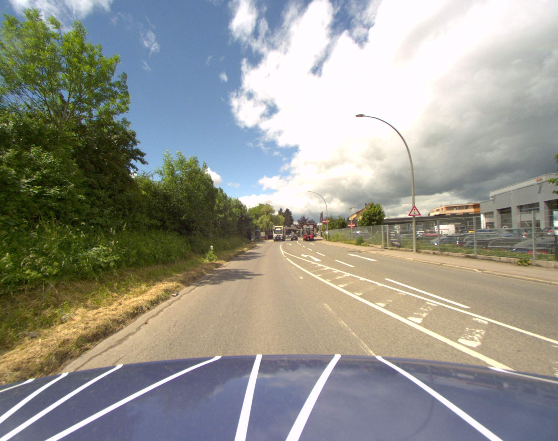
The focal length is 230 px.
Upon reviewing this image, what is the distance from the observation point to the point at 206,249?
1602cm

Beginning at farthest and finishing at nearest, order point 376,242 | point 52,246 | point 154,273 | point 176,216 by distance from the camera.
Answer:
point 376,242
point 176,216
point 154,273
point 52,246

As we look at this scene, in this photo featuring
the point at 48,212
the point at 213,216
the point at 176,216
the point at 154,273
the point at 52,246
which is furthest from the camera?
the point at 213,216

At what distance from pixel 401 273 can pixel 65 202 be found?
12.0m

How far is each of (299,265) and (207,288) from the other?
589 centimetres

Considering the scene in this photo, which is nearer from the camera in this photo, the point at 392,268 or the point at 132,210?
the point at 132,210

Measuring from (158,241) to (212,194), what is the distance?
865 cm

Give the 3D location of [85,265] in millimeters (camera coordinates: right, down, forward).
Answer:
(-4883, 1128, 5363)

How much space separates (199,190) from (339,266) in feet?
37.6

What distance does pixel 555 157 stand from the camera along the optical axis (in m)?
10.2

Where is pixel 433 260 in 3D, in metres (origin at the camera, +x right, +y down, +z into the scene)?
(8.24, 2.22, 13.19)

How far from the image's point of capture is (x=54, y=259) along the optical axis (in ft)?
15.9

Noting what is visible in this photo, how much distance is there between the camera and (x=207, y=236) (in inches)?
776

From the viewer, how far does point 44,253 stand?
459cm

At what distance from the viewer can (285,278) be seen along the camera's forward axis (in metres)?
8.84

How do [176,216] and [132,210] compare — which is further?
[176,216]

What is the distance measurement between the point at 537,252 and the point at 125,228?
641 inches

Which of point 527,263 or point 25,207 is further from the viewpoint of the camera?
point 527,263

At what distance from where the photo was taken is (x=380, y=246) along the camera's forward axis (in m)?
22.6

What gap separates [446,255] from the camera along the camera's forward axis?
14.1 meters

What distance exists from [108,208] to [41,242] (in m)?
3.82

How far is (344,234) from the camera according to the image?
35.7 m

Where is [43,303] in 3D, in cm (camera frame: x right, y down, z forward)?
(-459, 160, 403)
